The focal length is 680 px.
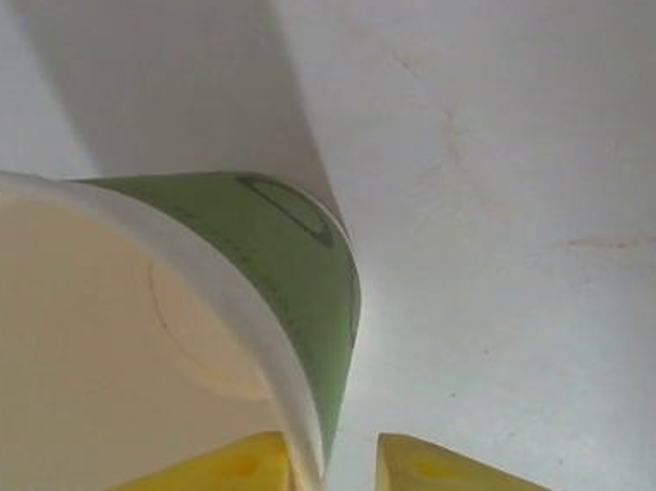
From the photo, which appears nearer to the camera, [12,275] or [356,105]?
[12,275]

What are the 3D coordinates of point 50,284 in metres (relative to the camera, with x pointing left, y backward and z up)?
(0.060, -0.146, -0.008)

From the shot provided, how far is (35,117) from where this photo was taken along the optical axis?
0.666 feet

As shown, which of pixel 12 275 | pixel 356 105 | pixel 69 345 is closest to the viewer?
pixel 12 275

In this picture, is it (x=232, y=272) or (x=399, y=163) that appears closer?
(x=232, y=272)

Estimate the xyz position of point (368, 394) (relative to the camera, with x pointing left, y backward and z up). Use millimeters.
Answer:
(-12, -196, -43)

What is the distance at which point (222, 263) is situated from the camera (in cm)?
9.0

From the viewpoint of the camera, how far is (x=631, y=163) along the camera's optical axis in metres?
0.17

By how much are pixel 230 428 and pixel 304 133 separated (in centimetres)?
8.2

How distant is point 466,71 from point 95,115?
10.8cm

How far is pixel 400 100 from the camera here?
0.18 meters

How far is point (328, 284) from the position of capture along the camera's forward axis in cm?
13.7

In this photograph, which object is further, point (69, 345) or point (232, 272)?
point (69, 345)

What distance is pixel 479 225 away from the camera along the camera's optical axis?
0.584ft

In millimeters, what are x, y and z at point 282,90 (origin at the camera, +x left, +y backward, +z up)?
(12, -183, 42)

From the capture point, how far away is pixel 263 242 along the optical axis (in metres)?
0.11

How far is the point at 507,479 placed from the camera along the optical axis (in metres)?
0.08

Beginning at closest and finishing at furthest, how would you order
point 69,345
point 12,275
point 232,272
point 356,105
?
point 232,272
point 12,275
point 69,345
point 356,105

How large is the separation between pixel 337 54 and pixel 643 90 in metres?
0.08

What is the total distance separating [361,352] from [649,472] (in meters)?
0.08

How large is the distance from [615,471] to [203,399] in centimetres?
11.4

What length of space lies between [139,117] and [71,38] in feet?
0.10

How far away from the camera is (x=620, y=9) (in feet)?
0.52
